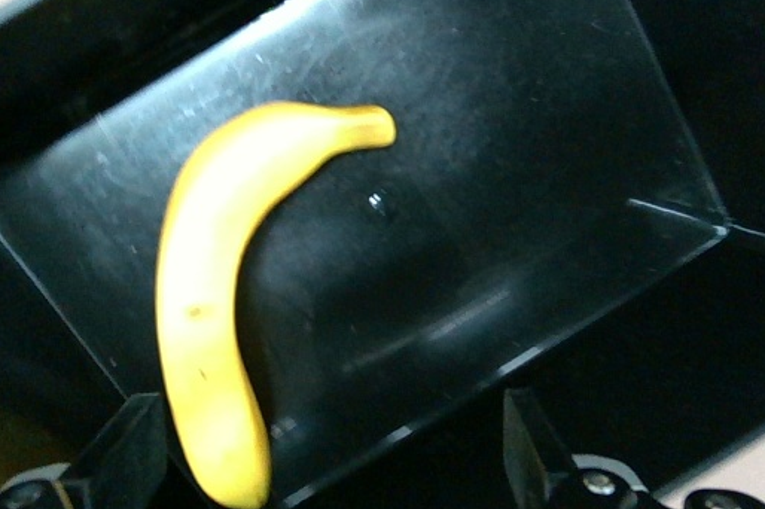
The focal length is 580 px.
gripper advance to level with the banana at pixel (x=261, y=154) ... 6.9 cm
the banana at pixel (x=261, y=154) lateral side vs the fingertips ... left
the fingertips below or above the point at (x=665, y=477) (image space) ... above
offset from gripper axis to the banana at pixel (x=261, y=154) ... 3.4 cm left, 6.9 cm up
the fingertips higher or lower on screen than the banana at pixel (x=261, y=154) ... lower
